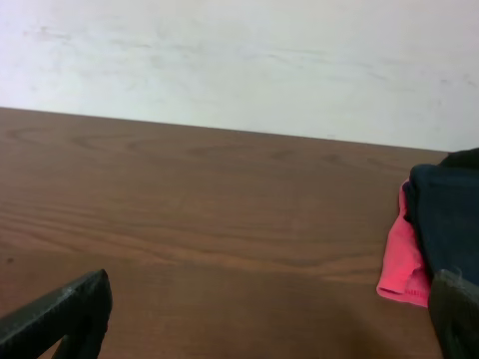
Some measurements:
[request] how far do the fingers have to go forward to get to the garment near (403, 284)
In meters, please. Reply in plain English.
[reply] 0.172 metres from the fingertips.
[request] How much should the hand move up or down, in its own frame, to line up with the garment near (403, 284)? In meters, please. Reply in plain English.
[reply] Move 0.153 metres down.
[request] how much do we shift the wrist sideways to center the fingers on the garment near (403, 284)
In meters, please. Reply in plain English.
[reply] Around 0.130 metres to the right.
